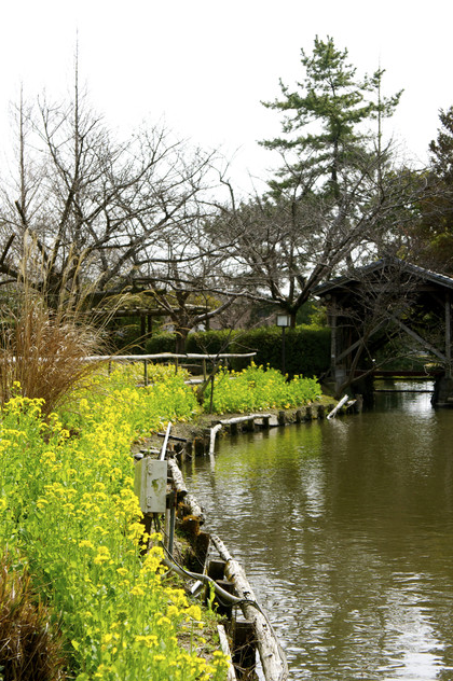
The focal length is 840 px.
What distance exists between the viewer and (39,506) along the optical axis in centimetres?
426

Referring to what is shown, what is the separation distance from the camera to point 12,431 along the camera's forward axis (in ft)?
18.2

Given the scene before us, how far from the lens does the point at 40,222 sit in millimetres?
17815

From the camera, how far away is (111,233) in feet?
50.8

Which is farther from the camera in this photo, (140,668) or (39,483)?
(39,483)

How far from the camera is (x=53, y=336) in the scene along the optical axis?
768cm

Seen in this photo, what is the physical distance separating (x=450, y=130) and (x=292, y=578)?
2972 centimetres

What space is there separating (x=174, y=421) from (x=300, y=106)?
24.1 m

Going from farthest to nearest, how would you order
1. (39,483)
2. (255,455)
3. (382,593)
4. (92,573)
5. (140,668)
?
1. (255,455)
2. (382,593)
3. (39,483)
4. (92,573)
5. (140,668)

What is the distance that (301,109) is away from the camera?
33.8m

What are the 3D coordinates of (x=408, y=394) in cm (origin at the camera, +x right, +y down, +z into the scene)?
(573, 172, 2647)

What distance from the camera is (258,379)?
59.7 feet

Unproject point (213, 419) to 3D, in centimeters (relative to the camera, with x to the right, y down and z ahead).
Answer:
(-23, 135, 1428)

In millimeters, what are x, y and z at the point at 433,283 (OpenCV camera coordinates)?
(5575, -1528, 22694)

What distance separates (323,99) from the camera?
33.0 m

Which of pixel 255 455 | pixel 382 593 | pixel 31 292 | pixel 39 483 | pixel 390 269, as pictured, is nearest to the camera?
pixel 39 483

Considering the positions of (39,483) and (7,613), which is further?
(39,483)

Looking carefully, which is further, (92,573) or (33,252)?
(33,252)

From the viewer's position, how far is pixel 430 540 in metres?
7.63

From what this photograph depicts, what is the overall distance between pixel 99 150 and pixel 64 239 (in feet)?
5.94

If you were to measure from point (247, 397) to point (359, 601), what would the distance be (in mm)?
10181

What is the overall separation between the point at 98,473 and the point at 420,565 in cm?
287

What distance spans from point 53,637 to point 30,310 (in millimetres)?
4831
